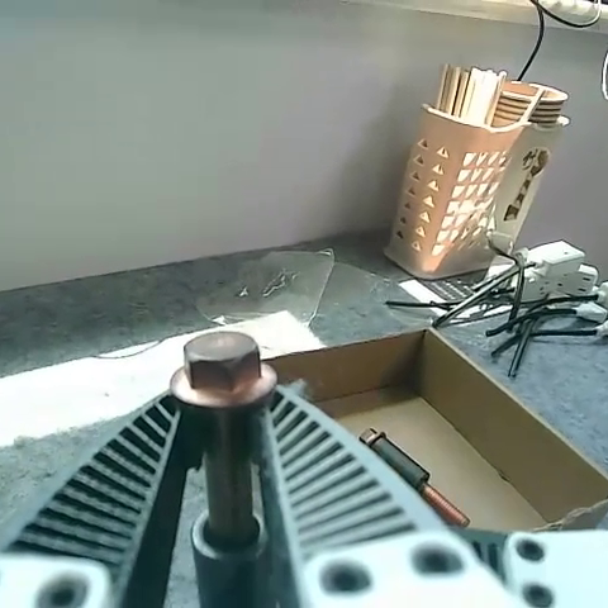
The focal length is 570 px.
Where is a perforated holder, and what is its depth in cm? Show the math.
Location: (459, 158)
Opposite edges: (432, 278), (472, 126)
Size in the image = √((472 − 432)² + (278 − 126)²) = 157 px
Real size ≈ 15.2 cm
Distance = focal length × real size ÷ size in the image = 570 × 15.2 ÷ 157 = 55.2 cm
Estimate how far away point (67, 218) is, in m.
0.47
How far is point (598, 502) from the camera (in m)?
0.29
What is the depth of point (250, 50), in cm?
47.9
